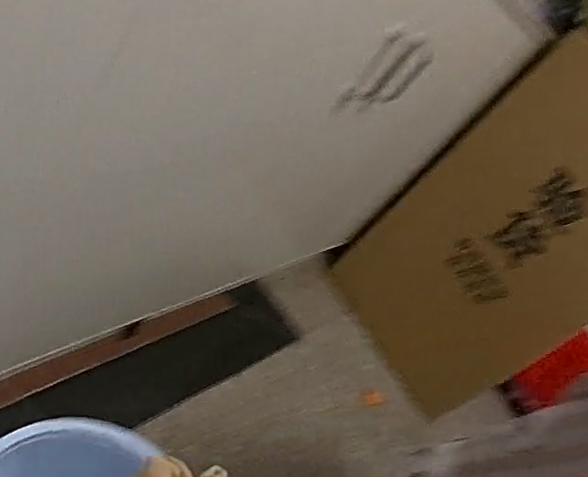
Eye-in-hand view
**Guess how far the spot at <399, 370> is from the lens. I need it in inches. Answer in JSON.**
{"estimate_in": 50.3}

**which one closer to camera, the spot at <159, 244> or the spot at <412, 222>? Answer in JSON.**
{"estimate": "spot at <159, 244>"}

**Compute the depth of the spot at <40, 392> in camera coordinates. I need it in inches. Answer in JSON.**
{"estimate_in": 29.1}

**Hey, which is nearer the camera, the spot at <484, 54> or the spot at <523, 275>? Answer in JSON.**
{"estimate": "spot at <484, 54>"}

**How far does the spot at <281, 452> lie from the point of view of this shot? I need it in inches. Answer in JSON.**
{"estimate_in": 36.9}

